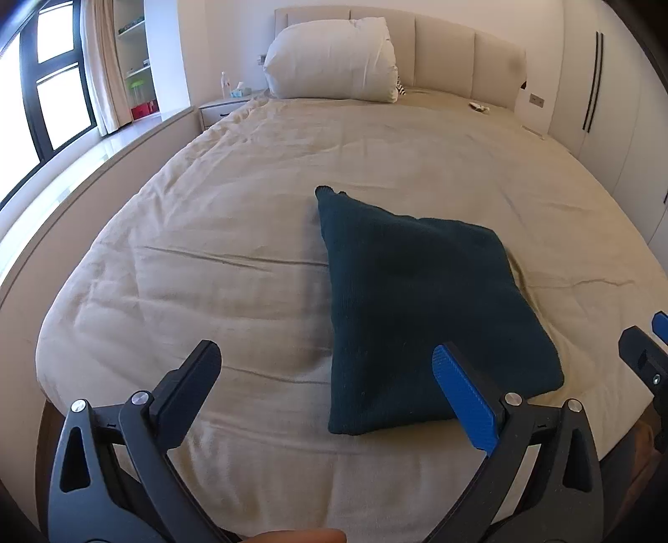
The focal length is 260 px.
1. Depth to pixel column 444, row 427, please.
Approximately 20.8cm.
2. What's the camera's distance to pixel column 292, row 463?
Maybe 19.0cm.
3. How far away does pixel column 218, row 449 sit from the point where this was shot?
Around 19.3cm.
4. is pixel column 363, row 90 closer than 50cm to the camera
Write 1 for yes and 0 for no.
0
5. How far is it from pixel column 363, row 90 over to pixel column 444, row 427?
~124.7cm
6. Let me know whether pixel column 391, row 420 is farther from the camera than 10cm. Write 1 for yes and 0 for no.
1
